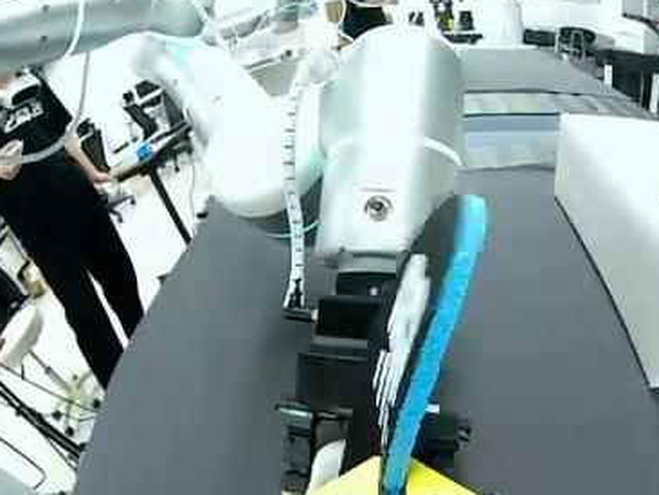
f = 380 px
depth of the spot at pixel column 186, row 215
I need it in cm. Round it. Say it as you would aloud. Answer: two hundred ninety-five centimetres
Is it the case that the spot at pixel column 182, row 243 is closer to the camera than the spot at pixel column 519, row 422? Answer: no
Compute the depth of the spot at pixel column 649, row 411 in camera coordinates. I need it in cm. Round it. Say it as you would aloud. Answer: twenty-three centimetres
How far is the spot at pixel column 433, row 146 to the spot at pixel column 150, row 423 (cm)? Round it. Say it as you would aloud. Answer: forty-three centimetres
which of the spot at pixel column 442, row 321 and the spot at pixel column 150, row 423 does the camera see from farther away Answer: the spot at pixel column 150, row 423
